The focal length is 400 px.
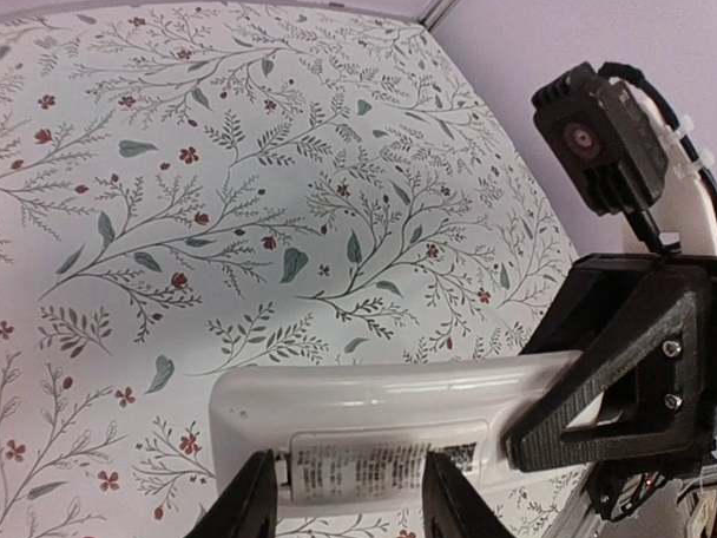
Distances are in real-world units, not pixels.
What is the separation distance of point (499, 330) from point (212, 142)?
0.333 meters

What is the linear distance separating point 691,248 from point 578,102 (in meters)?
0.078

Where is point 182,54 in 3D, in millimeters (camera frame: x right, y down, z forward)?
(-176, -214, 337)

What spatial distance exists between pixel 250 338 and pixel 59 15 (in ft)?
1.277

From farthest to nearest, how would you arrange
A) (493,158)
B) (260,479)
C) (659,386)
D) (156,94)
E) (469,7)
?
(469,7)
(493,158)
(156,94)
(659,386)
(260,479)

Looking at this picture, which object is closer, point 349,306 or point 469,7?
point 349,306

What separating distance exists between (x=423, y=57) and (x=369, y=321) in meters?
0.459

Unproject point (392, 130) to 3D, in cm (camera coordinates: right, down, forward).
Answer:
(3.9, -15.9, 44.3)

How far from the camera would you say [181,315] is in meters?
0.251

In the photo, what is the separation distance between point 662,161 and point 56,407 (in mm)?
323

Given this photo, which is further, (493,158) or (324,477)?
(493,158)

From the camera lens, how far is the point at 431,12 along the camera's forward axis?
0.655 m

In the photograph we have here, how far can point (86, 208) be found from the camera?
24.1cm

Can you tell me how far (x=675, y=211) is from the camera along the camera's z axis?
124 millimetres

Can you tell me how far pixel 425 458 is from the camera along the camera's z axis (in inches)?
4.06

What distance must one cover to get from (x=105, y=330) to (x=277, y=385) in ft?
0.611

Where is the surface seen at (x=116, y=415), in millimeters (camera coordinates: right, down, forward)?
(-148, 90, 205)

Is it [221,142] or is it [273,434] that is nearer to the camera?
[273,434]

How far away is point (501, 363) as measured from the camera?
11.6cm

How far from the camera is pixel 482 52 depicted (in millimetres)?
635

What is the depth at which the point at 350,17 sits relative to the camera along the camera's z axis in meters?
0.519

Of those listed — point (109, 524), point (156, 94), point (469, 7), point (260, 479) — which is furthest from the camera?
point (469, 7)

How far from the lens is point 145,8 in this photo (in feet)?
1.108
